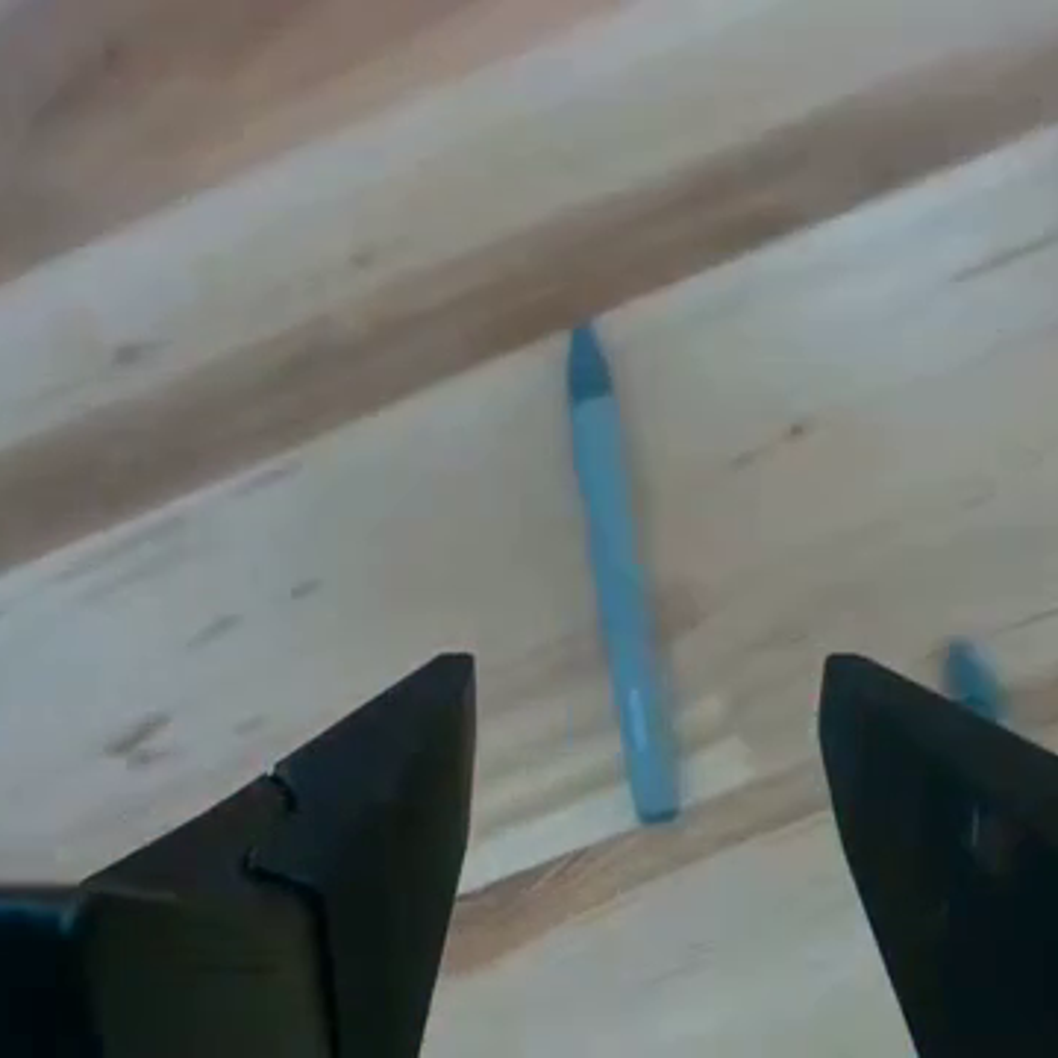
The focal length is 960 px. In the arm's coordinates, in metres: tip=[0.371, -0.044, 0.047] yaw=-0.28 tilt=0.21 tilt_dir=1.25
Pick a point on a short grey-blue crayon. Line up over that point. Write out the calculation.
Short grey-blue crayon: pixel (618, 589)
Going straight down, the gripper lands at: (636, 598)
Error right in the image ≈ -0.004 m
Error up in the image ≈ 0.002 m
Image right, in the arm's axes = (cos(yaw), sin(yaw)) = (cos(-0.28), sin(-0.28)) = (0.961, -0.276)
Image up, in the arm's axes = (-sin(yaw), cos(yaw)) = (0.276, 0.961)
Move = error right × image right + error up × image up = -0.004 × (0.961, -0.276) + 0.002 × (0.276, 0.961) = (-0.003, 0.003) m
New position = tip + move = (0.371, -0.044) + (-0.003, 0.003) = (0.368, -0.041) m
Distance to move = √((-0.003)² + 0.003²) = 0.004 m
Lined up to begin with (within 0.02 m)? 0.004 < 0.02, so yes
